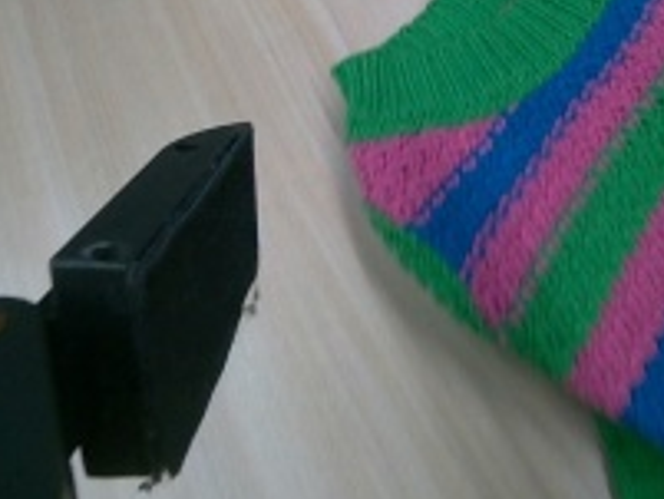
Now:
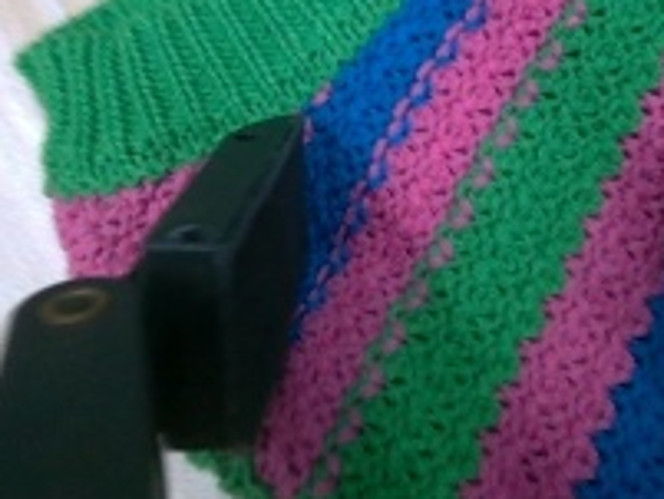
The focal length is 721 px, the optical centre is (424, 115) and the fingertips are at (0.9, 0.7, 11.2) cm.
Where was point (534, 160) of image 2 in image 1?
[634, 157]
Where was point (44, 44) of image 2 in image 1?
[352, 60]
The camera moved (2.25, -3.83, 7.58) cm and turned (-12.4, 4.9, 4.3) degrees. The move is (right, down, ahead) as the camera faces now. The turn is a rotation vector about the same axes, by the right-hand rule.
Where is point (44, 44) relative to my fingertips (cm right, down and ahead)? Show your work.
In image 1: (352, 60)
Lens distortion: small
With the camera's turn undone = (352, 60) rotated by (12.4, -4.9, -4.3) degrees = (274, -96)
Shift in x = 274 − 44 = 230 px
Pixels from centre = 274 − 424 = -150 px
Depth = (focal length × move right − pixels from centre × move ahead) / shift = (721 × 2.25 − (-150) × 7.58) / 230 = (1622.25 − (-1137)) / 230 = 2759.25 / 230 = 12.0 cm
Right of the camera = (x − centre x) × depth / focal length = (44 − 424) × 12.0 / 721 = -6.3 cm
Down from the camera = (y − centre y) × depth / focal length = (44 − 115) × 12.0 / 721 = -1.2 cm
From the fingertips = (right, down, depth) − fingertips = (-6.3, -1.2, 12.0) − (0.9, 0.7, 11.2) = (-7.2, -1.9, 0.8) cm
Between the fingers? no
